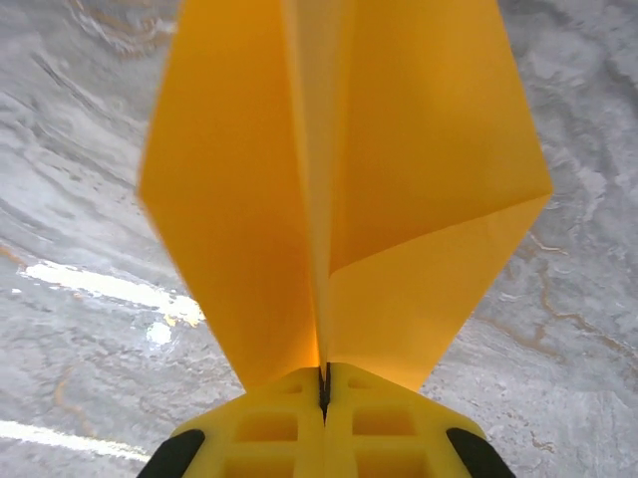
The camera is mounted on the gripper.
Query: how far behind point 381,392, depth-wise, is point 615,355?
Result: 7.8 centimetres
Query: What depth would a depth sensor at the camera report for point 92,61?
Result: 11.1 centimetres
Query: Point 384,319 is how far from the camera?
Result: 11.0 centimetres
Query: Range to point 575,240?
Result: 13.9 centimetres
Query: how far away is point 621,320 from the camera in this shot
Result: 14.9 centimetres
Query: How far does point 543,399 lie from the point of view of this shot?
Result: 15.6 centimetres
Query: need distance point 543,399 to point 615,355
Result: 3.3 centimetres
